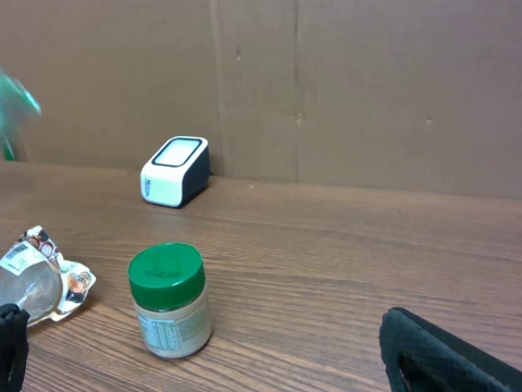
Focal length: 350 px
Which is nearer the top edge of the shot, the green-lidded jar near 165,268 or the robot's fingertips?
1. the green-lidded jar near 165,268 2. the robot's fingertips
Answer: 1.
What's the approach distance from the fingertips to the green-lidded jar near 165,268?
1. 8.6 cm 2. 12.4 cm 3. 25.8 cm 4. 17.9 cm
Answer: 4.
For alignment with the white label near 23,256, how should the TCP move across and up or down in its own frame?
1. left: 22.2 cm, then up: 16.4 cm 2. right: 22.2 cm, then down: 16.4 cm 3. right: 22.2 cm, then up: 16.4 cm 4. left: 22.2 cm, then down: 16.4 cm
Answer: 4.
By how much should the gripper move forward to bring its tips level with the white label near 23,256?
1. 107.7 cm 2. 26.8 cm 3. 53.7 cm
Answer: 2.
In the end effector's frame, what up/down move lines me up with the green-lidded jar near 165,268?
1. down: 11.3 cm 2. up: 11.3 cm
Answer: 1.
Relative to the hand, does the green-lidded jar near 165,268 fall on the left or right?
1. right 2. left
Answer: 2.
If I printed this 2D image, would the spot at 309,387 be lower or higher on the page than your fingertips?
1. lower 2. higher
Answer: 1.
